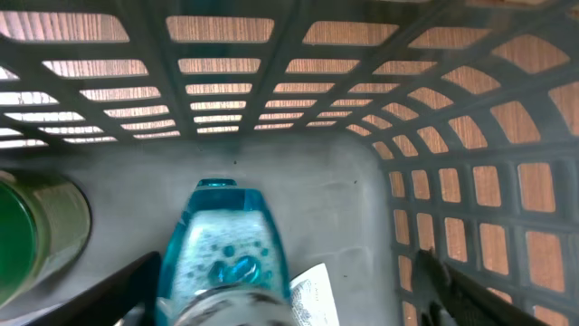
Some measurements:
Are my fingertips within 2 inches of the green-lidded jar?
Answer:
No.
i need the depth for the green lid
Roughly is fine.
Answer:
5 inches.
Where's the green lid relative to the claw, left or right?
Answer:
Left.
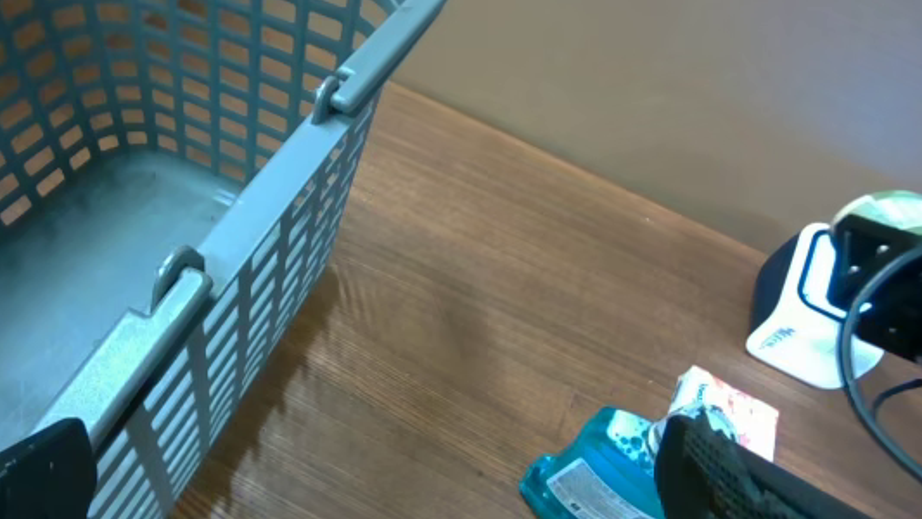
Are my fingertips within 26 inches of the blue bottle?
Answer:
Yes.
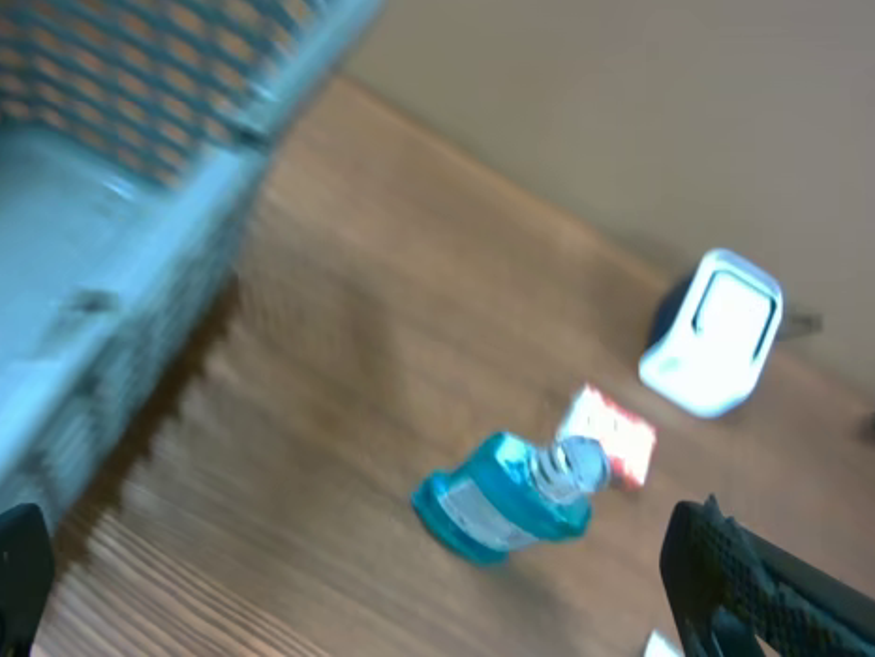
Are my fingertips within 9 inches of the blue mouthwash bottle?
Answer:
No.
